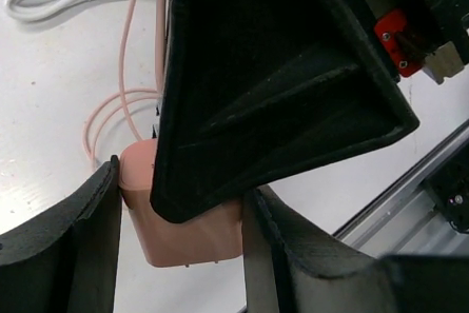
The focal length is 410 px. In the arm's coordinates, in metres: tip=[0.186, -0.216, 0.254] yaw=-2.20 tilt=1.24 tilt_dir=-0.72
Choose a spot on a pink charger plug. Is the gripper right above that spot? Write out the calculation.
Pink charger plug: at (210, 237)
Where the gripper would land: (186, 175)
Gap right in the image ≈ 0.010 m
Gap up in the image ≈ -0.021 m
Image right, in the arm's axes = (cos(yaw), sin(yaw)) = (cos(-2.20), sin(-2.20)) = (-0.589, -0.808)
Image up, in the arm's axes = (-sin(yaw), cos(yaw)) = (0.808, -0.589)
Move = gap right × image right + gap up × image up = 0.010 × (-0.589, -0.808) + (-0.021) × (0.808, -0.589) = (-0.023, 0.004) m
Target = tip + move = (0.186, -0.216) + (-0.023, 0.004) = (0.163, -0.212) m
Distance to move = √((-0.023)² + 0.004²) = 0.023 m
Lined up (within 0.02 m)? 0.023 ≥ 0.02, so no
